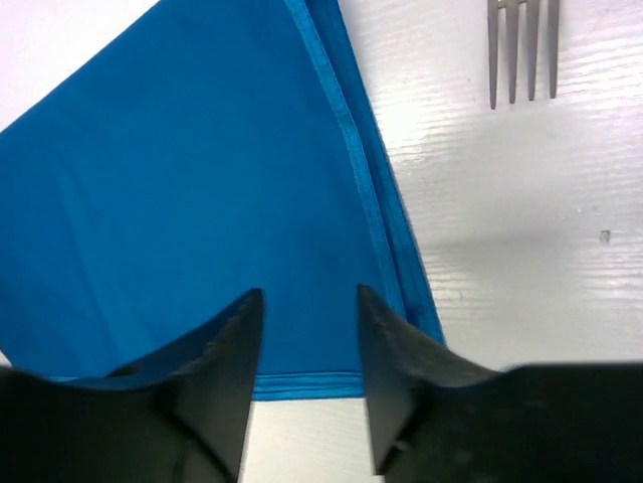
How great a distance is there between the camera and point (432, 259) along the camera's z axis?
191mm

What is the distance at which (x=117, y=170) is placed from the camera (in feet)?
0.916

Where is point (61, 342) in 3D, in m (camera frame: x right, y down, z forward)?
(-0.257, 0.096, 0.386)

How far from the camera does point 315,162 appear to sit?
0.205 m

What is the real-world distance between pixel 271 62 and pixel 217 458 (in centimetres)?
18.2

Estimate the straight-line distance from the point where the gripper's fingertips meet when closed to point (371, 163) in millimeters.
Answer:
77

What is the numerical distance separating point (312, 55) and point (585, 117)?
120 mm

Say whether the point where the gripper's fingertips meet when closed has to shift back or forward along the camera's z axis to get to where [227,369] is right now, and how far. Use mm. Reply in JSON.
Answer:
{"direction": "back", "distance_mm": 60}

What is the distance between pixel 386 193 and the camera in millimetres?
192

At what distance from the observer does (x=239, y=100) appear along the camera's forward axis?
0.710 feet

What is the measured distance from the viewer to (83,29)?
0.264m

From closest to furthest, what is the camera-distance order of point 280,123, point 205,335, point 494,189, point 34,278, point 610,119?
point 205,335
point 610,119
point 494,189
point 280,123
point 34,278

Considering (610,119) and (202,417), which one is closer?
(202,417)

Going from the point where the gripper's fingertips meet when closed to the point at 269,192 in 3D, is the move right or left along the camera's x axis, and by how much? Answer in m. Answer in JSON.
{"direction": "left", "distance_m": 0.025}

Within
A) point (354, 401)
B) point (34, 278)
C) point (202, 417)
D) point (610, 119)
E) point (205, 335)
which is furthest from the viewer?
point (34, 278)

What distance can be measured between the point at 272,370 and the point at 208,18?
211mm

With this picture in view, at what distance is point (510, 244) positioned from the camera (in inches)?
6.79

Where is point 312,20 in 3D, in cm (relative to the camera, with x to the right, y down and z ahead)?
(-0.5, -10.5, 18.6)

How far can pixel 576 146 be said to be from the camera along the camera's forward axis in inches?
5.99

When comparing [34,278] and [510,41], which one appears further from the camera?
[34,278]

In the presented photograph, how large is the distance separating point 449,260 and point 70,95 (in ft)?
0.930

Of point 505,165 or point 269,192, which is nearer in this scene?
point 505,165

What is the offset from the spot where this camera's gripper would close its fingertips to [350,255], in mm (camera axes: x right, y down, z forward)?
(19, -14, 61)

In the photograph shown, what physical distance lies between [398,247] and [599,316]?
0.293ft

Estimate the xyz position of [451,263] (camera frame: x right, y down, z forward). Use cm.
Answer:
(6.0, 0.9, 18.7)

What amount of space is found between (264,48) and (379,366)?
0.571ft

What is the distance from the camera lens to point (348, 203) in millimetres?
202
